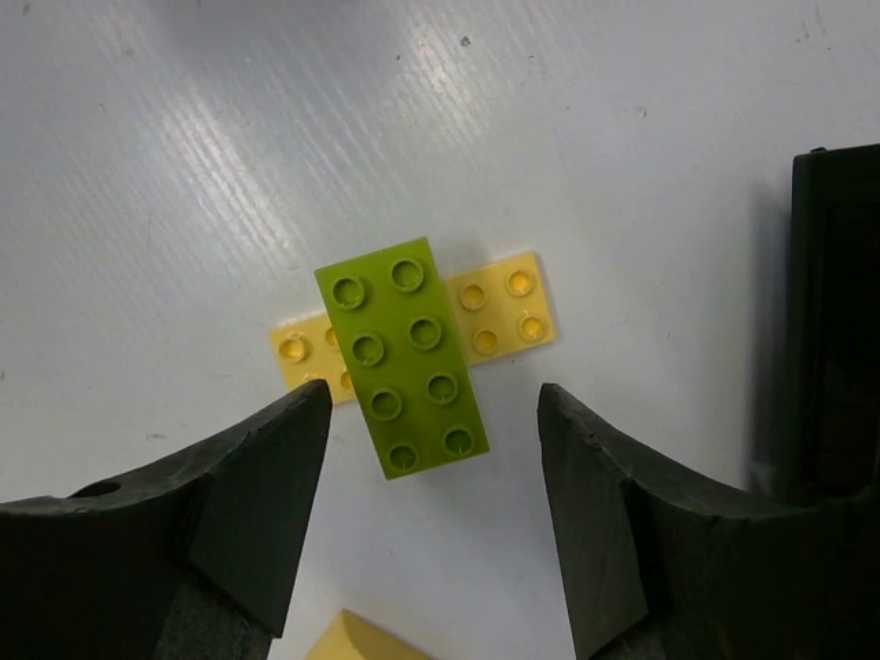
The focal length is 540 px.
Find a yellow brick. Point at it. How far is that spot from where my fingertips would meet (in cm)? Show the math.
Where the fingertips would meet: pixel (431, 394), depth ≈ 14.9 cm
Yellow brick: pixel (499, 299), depth ≈ 18.6 cm
Ahead = object depth - fingertip depth = 18.6 - 14.9 = 3.7 cm
Right of the fingertips ≈ 2.2 cm
Down from the fingertips ≈ -2.8 cm
Total distance = √(ahead² + right² + down²) = √(3.7² + 2.2² + (-2.8)²) = 5.1 cm
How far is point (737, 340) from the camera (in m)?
0.20
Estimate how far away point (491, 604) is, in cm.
21.6
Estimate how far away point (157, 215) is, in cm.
18.3
